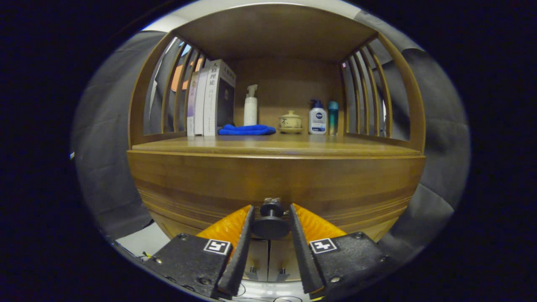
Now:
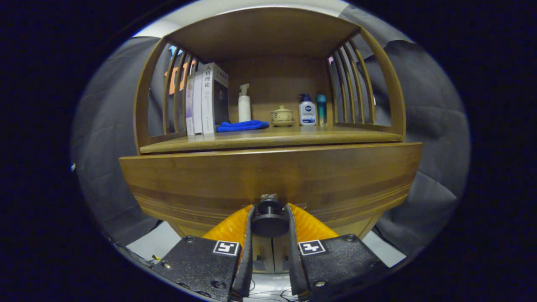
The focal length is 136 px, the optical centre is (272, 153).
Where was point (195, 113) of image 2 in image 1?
[197, 112]
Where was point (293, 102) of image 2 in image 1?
[304, 108]
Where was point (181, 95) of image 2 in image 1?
[184, 93]
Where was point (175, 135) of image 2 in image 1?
[174, 134]
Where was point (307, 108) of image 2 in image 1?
[318, 115]
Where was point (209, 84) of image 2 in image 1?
[214, 82]
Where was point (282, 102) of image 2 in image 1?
[291, 106]
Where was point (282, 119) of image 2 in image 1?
[290, 125]
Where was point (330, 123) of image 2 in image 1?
[341, 133]
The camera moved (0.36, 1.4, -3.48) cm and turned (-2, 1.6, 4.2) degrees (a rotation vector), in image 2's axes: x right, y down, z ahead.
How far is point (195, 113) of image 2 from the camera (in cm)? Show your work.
In image 1: (197, 112)
Lens distortion: too large to triangulate
Depth by eye ≈ 34.3 cm
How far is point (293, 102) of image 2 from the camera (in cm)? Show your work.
In image 1: (304, 108)
Lens distortion: too large to triangulate
Depth by eye ≈ 48.5 cm
